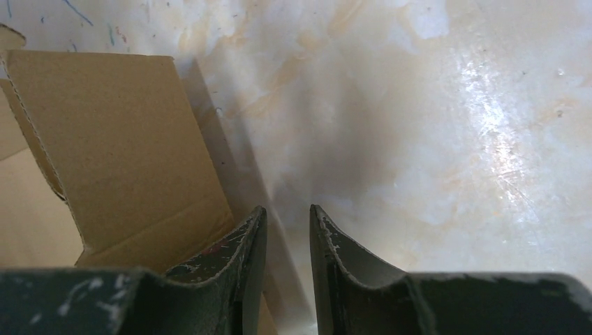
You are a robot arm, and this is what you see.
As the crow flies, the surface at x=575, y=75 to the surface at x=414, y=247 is nine centimetres.
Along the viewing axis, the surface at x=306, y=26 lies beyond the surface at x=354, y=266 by five centimetres.
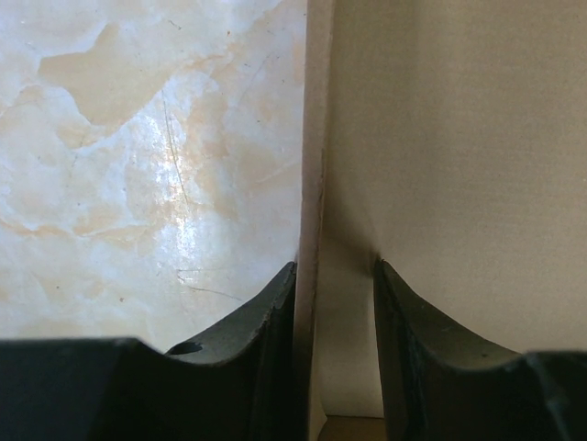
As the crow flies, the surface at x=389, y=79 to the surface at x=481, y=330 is eleven centimetres.
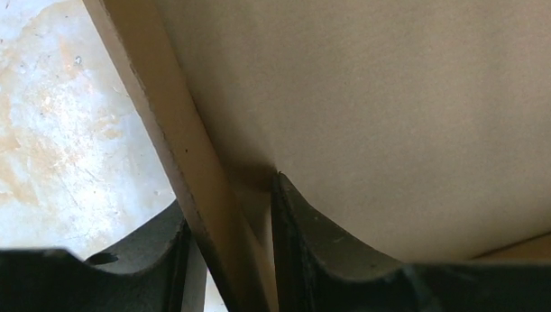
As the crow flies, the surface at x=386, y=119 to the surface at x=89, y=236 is thirteen centimetres.
